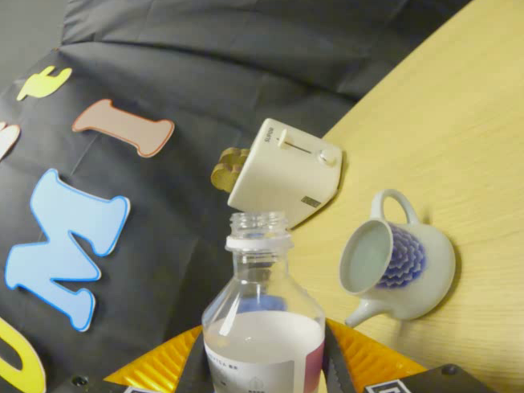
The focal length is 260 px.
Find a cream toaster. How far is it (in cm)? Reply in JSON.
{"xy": [288, 167], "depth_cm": 39.0}
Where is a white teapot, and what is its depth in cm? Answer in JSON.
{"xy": [396, 260], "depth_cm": 13.4}
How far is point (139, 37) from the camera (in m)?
0.668
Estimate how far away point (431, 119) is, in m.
0.225
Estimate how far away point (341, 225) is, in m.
0.372
